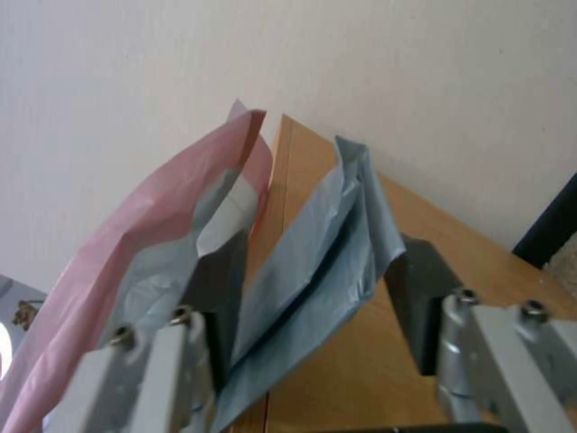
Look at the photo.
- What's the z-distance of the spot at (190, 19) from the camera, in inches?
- 13.3 in
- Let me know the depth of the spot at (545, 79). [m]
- 0.364 m
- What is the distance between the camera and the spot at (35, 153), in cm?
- 40.1 cm
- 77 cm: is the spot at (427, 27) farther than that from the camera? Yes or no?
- No
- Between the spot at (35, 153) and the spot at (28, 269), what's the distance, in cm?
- 17.5 cm
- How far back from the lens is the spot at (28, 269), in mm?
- 481 mm
